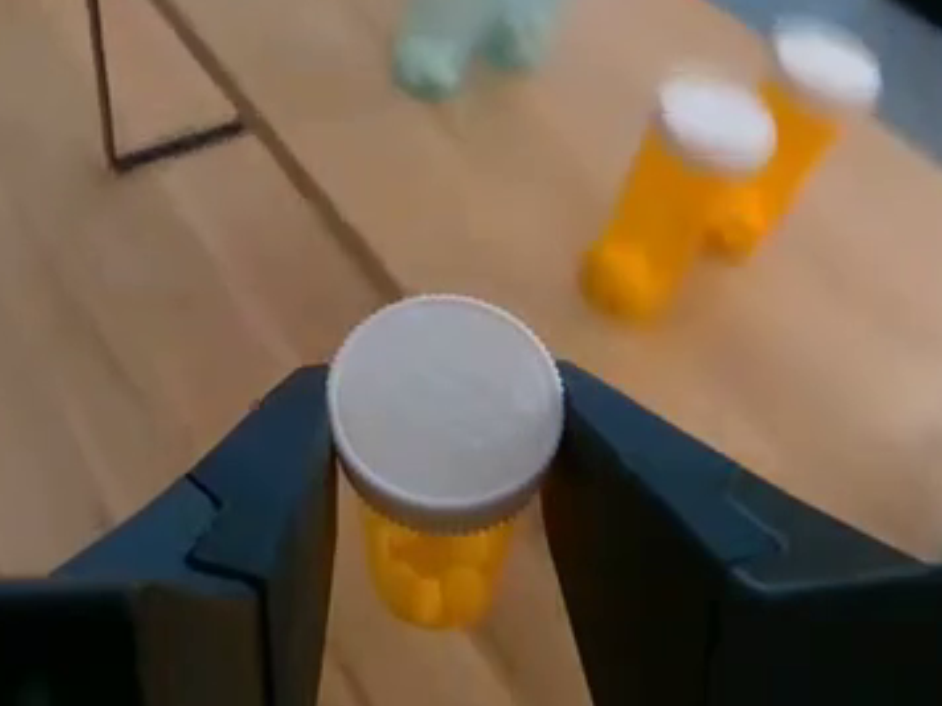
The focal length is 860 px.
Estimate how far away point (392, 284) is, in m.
0.226
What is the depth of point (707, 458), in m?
0.078
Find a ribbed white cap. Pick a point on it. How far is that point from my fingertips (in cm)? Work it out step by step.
Where the fingertips would meet: pixel (445, 400), depth ≈ 10.9 cm
Ribbed white cap: pixel (710, 115), depth ≈ 18.7 cm
Ahead = object depth − fingertip depth = 18.7 − 10.9 = 7.8 cm
Right of the fingertips ≈ 6.5 cm
Down from the fingertips ≈ -4.9 cm
Straight-line distance = √(ahead² + right² + down²) = √(7.8² + 6.5² + (-4.9)²) = 11.3 cm
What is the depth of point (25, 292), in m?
0.380
